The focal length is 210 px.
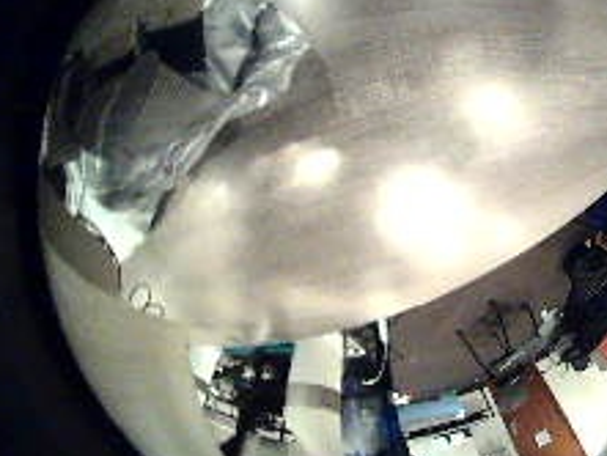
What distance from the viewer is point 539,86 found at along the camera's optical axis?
0.061 m

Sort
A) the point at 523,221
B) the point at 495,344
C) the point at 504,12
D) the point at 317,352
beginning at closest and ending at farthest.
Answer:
1. the point at 504,12
2. the point at 523,221
3. the point at 317,352
4. the point at 495,344

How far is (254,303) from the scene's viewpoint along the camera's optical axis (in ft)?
0.919

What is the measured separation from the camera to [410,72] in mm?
103

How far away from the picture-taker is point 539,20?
0.030 meters

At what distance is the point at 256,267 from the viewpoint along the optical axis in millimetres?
240

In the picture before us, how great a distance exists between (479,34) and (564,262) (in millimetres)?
2182

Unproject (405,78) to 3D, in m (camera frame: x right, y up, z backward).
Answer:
(0.060, 0.103, -0.106)

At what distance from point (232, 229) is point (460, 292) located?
1.565m

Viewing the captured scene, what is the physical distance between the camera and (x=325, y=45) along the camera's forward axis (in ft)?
0.370

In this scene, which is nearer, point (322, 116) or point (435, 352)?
point (322, 116)

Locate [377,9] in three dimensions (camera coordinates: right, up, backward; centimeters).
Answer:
(2.9, 14.6, -8.8)

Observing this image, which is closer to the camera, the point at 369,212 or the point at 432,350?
the point at 369,212

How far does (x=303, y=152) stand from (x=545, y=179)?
0.760 feet

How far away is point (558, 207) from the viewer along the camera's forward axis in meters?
0.103

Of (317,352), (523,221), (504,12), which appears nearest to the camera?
(504,12)

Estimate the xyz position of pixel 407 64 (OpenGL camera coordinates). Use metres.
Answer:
(0.059, 0.112, -0.101)

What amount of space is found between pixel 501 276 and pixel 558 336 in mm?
1545

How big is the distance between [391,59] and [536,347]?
2218 millimetres

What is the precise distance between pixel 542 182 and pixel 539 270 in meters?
1.816

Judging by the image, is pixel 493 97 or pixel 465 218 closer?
pixel 493 97

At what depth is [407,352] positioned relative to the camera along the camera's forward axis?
5.691 ft

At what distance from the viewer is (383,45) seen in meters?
0.100
